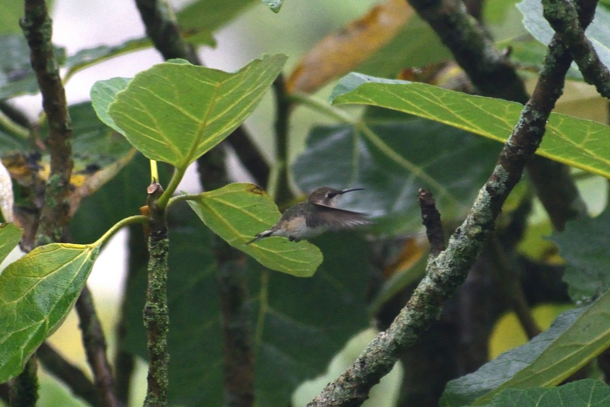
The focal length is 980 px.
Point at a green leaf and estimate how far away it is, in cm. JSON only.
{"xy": [396, 167], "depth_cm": 75.4}
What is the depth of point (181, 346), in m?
0.74
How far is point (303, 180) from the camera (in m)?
0.74
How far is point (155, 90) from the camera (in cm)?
42.9
